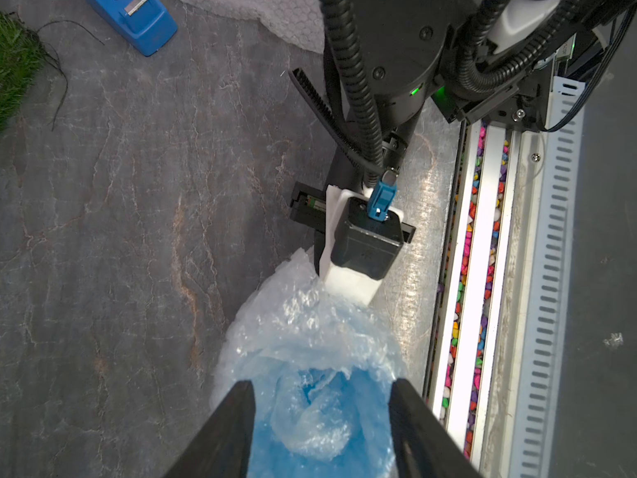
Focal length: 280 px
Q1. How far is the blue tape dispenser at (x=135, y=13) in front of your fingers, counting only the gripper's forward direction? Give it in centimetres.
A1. approximately 29.5 cm

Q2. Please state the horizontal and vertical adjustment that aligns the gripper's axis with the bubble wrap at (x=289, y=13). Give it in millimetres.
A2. 32 mm left, 163 mm up

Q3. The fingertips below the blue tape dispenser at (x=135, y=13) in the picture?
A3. yes

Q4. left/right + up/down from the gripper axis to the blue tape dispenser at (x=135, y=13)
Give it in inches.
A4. 7.4 in left, 6.0 in up

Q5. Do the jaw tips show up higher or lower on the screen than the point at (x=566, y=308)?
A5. lower

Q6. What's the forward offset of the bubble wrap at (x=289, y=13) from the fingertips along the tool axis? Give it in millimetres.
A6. approximately 347 mm

